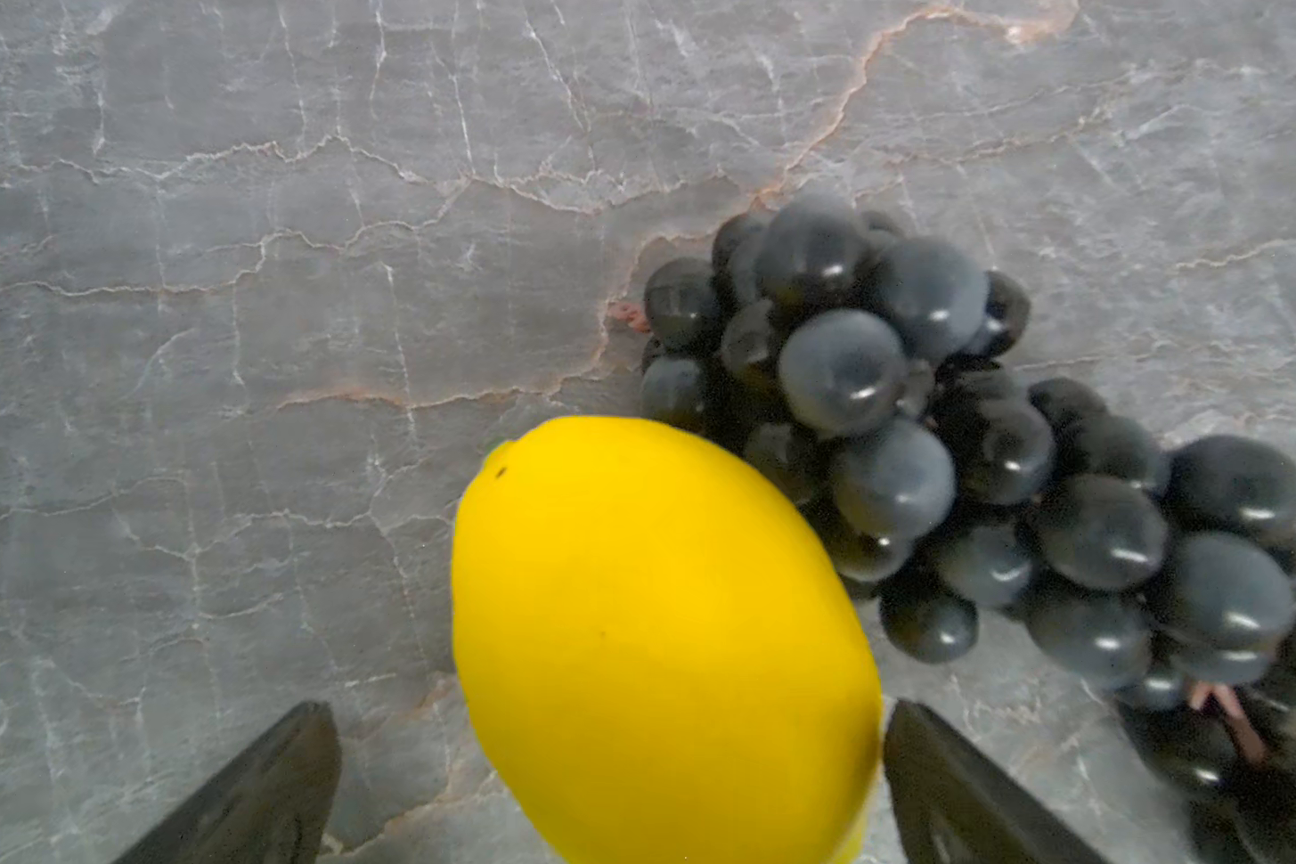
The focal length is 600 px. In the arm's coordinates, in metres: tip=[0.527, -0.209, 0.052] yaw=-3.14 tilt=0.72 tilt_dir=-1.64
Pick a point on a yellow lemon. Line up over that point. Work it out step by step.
Yellow lemon: at (669, 678)
Where the gripper would land: (608, 734)
Offset right in the image ≈ 0.009 m
Offset up in the image ≈ 0.009 m
Image right, in the arm's axes = (cos(yaw), sin(yaw)) = (cos(-3.14), sin(-3.14)) = (-1.000, -0.002)
Image up, in the arm's axes = (-sin(yaw), cos(yaw)) = (0.002, -1.000)
Move = offset right × image right + offset up × image up = 0.009 × (-1.000, -0.002) + 0.009 × (0.002, -1.000) = (-0.009, -0.009) m
Target = tip + move = (0.527, -0.209) + (-0.009, -0.009) = (0.518, -0.218) m
Length of the move = √((-0.009)² + (-0.009)²) = 0.013 m
Lined up already (within 0.02 m)? 0.013 < 0.02, so yes
